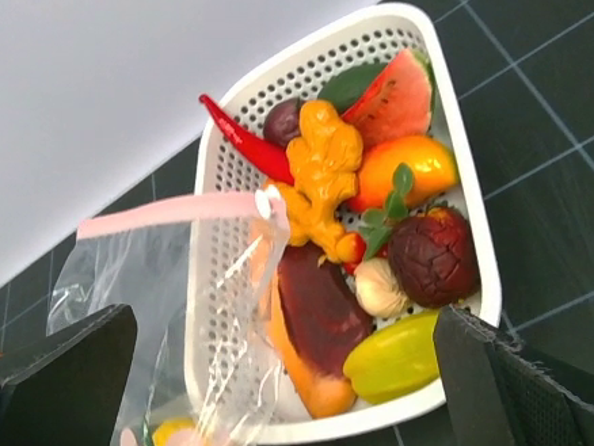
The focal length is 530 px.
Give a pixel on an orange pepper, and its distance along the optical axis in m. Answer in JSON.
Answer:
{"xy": [425, 171], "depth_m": 0.399}

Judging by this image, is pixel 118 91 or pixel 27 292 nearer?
pixel 118 91

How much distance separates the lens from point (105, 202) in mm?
750

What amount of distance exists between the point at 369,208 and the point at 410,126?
7.8cm

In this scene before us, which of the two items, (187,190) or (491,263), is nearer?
(491,263)

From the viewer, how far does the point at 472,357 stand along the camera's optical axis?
123mm

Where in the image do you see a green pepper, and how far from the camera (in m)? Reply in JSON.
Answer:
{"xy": [399, 358], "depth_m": 0.339}

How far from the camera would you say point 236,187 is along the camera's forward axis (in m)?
0.526

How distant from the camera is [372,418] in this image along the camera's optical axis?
0.983 ft

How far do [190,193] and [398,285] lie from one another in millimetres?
339

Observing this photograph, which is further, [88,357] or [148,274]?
[148,274]

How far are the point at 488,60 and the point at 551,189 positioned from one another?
151 mm

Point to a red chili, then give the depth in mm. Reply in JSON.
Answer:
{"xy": [243, 138], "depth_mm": 514}

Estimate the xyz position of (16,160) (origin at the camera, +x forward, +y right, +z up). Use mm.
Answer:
(682, -360, 80)

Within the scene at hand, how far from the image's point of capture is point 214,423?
1.016 ft

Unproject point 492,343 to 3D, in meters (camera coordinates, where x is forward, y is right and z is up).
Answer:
(0.113, 0.042, -0.026)

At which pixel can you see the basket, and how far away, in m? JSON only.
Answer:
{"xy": [304, 57], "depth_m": 0.512}

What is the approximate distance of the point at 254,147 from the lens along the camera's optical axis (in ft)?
1.671

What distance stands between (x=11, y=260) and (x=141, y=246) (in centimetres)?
54.3

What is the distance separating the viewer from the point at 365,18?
47.4 cm

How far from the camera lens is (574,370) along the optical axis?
97mm
